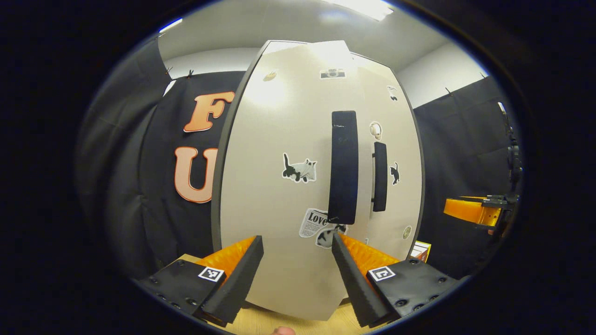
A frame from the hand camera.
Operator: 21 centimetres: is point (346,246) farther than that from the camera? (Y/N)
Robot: N
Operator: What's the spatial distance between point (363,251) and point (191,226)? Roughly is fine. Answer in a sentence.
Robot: Measured point to point, point (363,251) and point (191,226) are 85 centimetres apart.
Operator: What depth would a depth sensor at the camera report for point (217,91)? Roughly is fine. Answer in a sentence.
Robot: From where the picture was taken, point (217,91) is about 75 centimetres away.
